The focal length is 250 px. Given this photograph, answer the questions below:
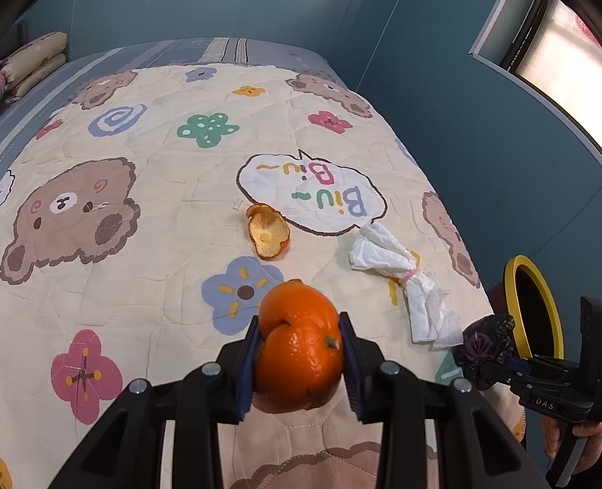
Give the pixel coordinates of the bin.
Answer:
[514, 293]

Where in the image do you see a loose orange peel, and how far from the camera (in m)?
[269,237], 0.263 m

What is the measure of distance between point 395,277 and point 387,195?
143mm

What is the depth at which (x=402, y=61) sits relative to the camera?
98.1cm

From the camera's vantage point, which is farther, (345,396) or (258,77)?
(258,77)

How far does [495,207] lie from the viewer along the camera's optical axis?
1.935ft

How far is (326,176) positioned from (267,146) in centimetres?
9.9

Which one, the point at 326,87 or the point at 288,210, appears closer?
the point at 288,210

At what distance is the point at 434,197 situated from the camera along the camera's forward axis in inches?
15.47

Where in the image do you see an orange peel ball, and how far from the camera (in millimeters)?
(299, 346), 85 millimeters

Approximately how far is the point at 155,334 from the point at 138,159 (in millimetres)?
245

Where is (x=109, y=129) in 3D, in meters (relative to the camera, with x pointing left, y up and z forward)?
(0.325, 0.204, 0.296)

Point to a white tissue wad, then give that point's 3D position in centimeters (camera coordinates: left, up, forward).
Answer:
[427, 310], at (-13.8, -7.0, 23.7)

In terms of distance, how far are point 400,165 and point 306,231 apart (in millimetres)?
258

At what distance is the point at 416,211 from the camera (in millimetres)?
345

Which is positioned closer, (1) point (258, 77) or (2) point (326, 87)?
(1) point (258, 77)

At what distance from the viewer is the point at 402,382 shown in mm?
65

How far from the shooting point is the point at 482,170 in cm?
63.5

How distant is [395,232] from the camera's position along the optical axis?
308 millimetres

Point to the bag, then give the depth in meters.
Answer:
(485, 346), 0.185 meters

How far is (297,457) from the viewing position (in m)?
0.138

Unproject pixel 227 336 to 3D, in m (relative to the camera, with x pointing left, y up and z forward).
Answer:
(0.062, -0.076, 0.190)

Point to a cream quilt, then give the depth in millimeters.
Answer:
[138,237], 220 millimeters
